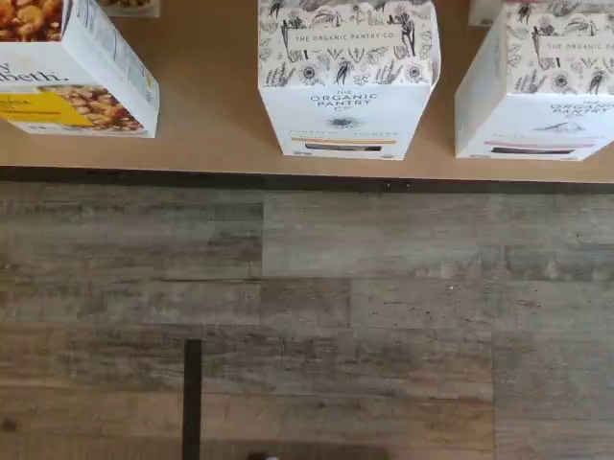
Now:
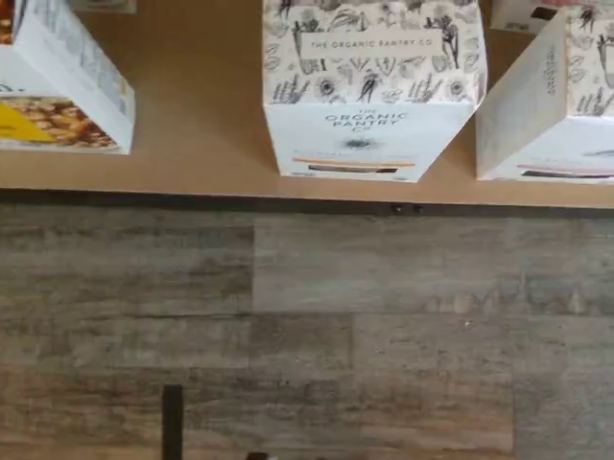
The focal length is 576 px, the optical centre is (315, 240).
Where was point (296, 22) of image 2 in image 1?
[284, 21]
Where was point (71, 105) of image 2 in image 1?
[106, 93]
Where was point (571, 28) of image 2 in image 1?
[510, 21]
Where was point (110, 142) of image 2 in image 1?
[139, 126]
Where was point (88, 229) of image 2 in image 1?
[121, 205]
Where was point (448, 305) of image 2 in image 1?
[435, 271]
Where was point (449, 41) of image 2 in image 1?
[407, 34]
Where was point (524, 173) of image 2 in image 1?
[492, 150]
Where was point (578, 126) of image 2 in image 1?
[518, 102]
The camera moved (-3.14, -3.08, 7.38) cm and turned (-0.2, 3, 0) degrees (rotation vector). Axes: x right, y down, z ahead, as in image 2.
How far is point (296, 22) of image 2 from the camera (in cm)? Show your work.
Same point in image 1: (284, 21)
Lens distortion: small
With the camera's turn undone = (284, 21) rotated by (0.2, -3, 0) degrees = (254, 18)
Disparity in x = 254 − 296 = -42 px
Pixels from centre = 254 − 315 = -61 px
Depth = (focal length × move right − pixels from centre × move ahead) ÷ disparity = (576 × (-3.14) − (-61) × 7.38) ÷ (-42) = (-1808.64 − (-450.18)) ÷ (-42) = -1358.46 ÷ (-42) = 32.3 cm
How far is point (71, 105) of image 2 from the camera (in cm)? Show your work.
Same point in image 1: (106, 93)
Lens distortion: small
With the camera's turn undone = (106, 93) rotated by (0.2, -3, 0) degrees = (71, 88)
Disparity in y = 88 − 105 = -17 px
Pixels from centre = 88 − 240 = -152 px
Depth = (focal length × move down − pixels from centre × move ahead) ÷ disparity = (576 × (-3.08) − (-152) × 7.38) ÷ (-17) = (-1774.08 − (-1121.76)) ÷ (-17) = -652.32 ÷ (-17) = 38.4 cm
